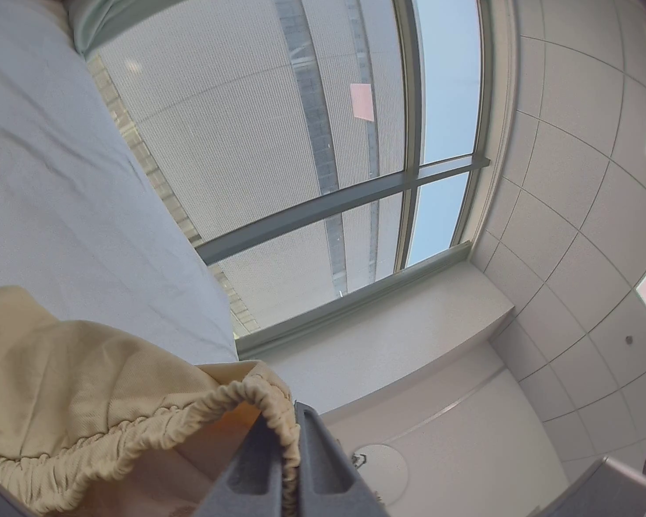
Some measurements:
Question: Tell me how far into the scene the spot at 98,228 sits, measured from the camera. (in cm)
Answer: 42.8

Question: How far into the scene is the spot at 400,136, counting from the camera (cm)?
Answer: 157.4

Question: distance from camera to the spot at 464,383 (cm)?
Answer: 222.8

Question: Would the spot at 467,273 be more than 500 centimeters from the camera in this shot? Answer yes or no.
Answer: No

